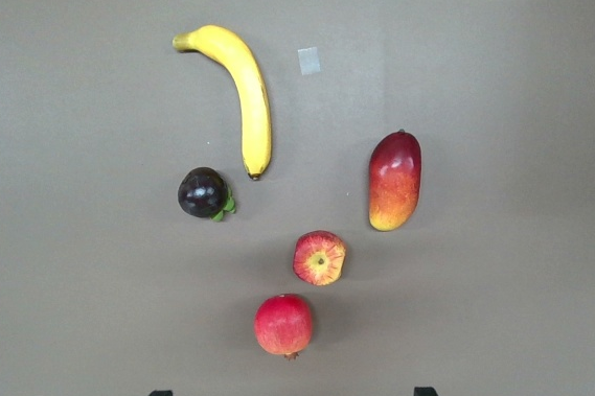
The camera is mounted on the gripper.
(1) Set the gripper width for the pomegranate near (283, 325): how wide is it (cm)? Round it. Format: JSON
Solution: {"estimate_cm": 8}
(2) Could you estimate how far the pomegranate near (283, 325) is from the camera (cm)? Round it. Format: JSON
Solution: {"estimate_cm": 51}
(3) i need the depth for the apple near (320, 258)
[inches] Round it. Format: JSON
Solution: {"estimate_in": 20}
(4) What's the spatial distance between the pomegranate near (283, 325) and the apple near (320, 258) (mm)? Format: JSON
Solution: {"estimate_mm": 98}
